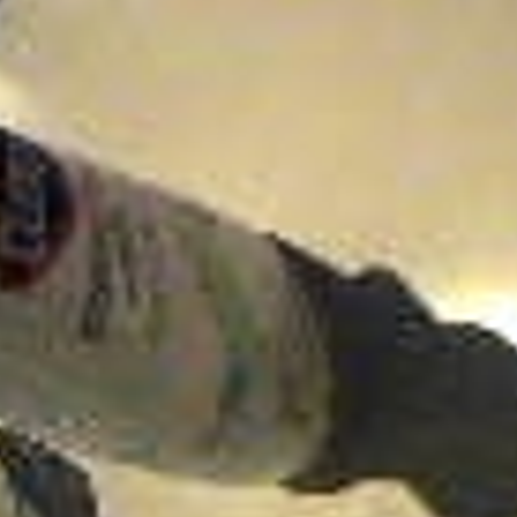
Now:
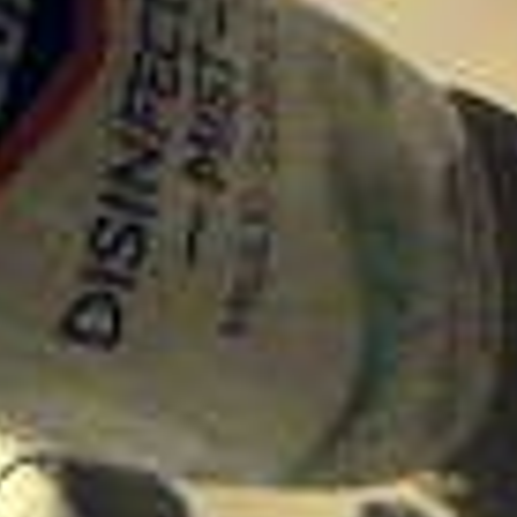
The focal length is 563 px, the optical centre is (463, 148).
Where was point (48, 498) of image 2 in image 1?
out of view
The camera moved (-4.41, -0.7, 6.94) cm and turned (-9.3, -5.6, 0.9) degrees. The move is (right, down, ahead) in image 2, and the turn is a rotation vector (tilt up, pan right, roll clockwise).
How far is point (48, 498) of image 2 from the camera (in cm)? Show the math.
Match in image 1: out of view, so can't triangulate
Depth by eye ≈ 12.8 cm
